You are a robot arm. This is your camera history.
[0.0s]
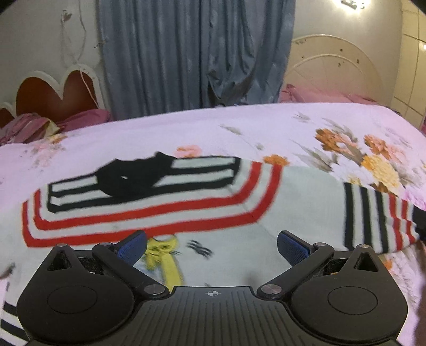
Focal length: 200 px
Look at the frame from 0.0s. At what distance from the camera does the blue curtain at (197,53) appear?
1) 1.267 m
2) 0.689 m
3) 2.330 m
1
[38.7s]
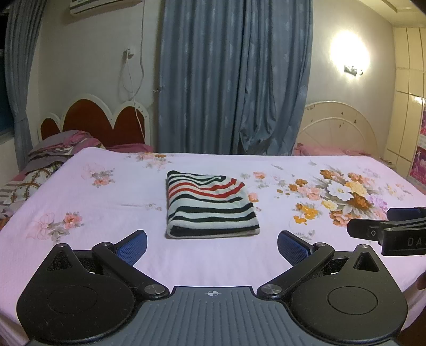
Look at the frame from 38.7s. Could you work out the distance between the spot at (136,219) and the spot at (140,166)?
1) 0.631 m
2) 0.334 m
2
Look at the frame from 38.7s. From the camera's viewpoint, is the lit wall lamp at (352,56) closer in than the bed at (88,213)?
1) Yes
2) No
2
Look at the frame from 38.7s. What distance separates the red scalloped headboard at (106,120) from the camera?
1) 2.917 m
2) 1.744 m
2
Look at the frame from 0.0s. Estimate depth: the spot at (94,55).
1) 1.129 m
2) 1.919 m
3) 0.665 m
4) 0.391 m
1
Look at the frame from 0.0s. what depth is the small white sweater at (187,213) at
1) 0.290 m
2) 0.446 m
1
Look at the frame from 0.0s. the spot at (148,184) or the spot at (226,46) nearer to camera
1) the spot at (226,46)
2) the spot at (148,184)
2
